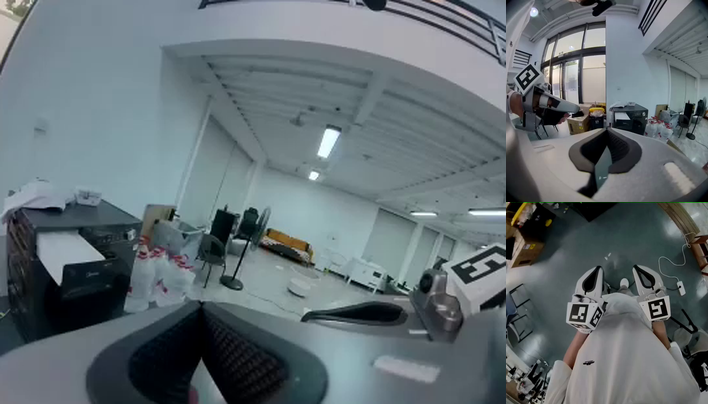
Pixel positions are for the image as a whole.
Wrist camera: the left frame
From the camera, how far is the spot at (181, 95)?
203.8 centimeters
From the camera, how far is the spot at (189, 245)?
226.9 centimeters
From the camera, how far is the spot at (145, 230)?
210.3 centimeters
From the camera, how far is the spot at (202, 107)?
252.7 centimeters
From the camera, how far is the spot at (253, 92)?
261.1 centimeters
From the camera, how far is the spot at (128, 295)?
117.3 centimeters
